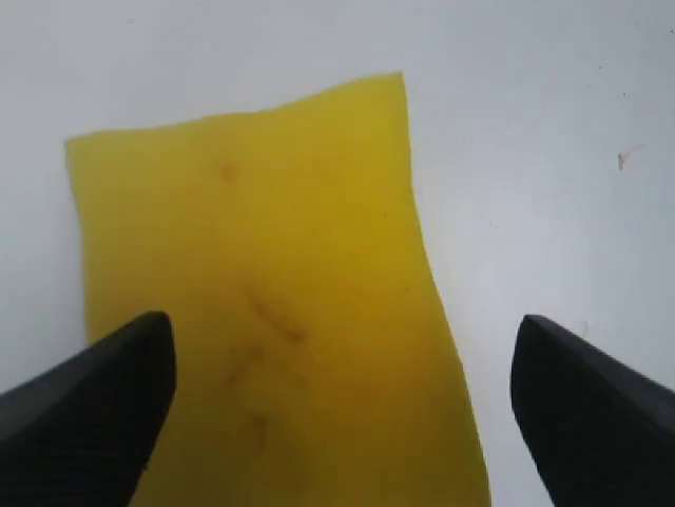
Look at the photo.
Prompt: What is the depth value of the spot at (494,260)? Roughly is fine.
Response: Depth: 8 inches.

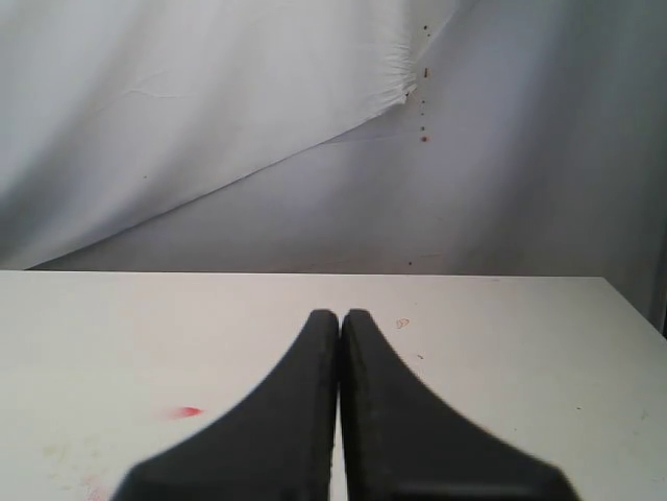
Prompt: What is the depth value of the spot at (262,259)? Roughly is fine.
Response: Depth: 35 inches.

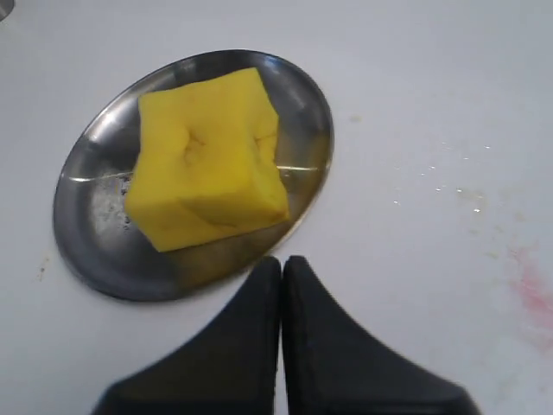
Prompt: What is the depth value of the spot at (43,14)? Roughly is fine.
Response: Depth: 24 inches.

